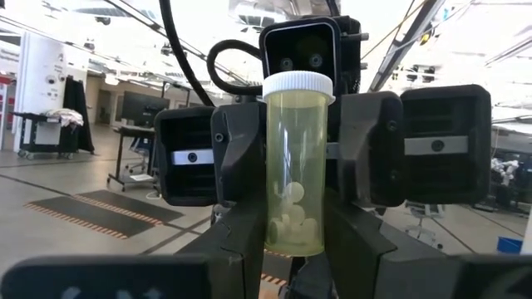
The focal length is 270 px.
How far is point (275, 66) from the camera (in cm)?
17.9
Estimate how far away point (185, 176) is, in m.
0.183
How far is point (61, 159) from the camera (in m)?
5.416
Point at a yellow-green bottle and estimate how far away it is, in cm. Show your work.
Location: (297, 166)
Endpoints: (299, 70), (300, 256)
Apparent span = √((300 - 299)² + (256 - 70)²) = 186 px
Real span ≈ 6.4 cm
Depth = focal length × real span / apparent span = 270 × 6.4 / 186 = 9.3 cm
